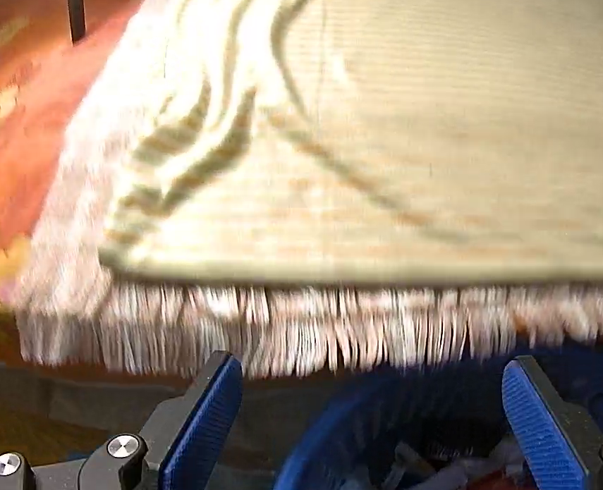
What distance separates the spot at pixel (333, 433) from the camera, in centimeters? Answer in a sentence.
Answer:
From the viewpoint of this photo, the spot at pixel (333, 433) is 20.3 cm away.
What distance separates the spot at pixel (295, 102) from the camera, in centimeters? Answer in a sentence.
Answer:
The spot at pixel (295, 102) has a depth from the camera of 21.8 cm.
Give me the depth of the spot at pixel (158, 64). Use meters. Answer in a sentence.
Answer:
From the viewpoint of this photo, the spot at pixel (158, 64) is 0.252 m away.
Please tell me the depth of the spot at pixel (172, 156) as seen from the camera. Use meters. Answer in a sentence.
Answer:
The distance from the camera to the spot at pixel (172, 156) is 0.209 m.
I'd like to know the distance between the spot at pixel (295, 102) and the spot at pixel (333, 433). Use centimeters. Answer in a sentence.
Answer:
distance from the spot at pixel (295, 102) to the spot at pixel (333, 433) is roughly 17.0 cm
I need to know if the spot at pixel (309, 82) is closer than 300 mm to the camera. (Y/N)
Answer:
Y.
